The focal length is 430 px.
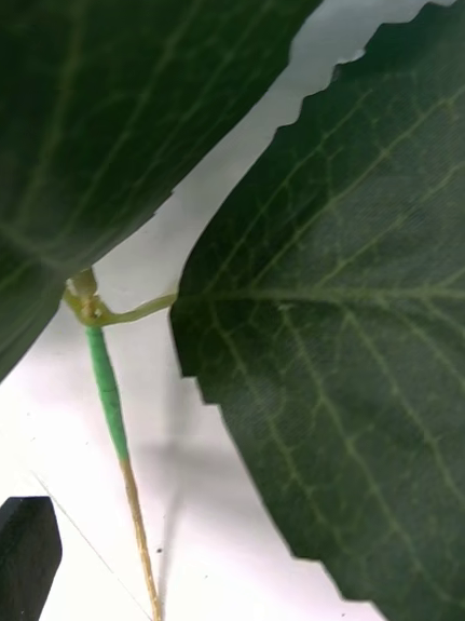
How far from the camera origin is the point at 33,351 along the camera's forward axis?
4.75 inches

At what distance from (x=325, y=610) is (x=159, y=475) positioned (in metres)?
0.072

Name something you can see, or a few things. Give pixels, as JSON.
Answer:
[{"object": "stem", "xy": [108, 389]}]

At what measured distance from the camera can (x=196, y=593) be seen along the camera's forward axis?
0.157 m

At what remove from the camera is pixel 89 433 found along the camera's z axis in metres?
0.131

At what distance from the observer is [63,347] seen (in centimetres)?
11.7

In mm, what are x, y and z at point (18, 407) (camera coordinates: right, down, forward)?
(-68, 31, 135)

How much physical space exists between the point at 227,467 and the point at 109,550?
7.4cm

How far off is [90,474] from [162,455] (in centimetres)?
3.2

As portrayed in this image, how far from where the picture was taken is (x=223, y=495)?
0.127 meters

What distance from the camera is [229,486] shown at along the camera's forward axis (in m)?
0.125

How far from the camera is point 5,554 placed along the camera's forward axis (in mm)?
79

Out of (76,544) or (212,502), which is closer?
(212,502)

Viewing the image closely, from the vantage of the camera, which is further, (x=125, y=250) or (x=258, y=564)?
(x=258, y=564)

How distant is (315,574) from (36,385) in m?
0.104

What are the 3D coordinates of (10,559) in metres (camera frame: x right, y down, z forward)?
(-0.042, 0.047, 0.080)

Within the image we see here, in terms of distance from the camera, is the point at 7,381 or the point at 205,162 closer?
the point at 205,162

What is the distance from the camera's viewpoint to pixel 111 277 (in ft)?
0.332
